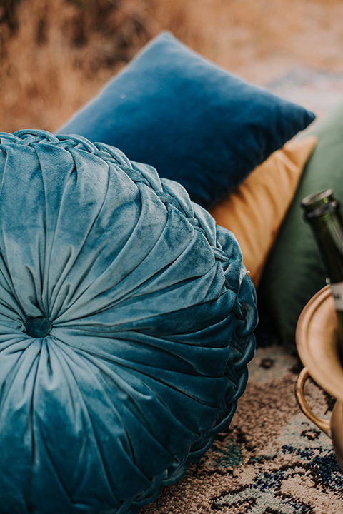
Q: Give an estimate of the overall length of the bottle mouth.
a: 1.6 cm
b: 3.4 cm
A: b
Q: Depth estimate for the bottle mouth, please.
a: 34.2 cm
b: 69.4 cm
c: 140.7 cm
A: b
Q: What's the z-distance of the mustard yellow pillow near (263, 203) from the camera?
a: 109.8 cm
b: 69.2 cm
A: a
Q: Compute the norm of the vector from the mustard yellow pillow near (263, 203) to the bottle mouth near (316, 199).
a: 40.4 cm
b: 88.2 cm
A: a
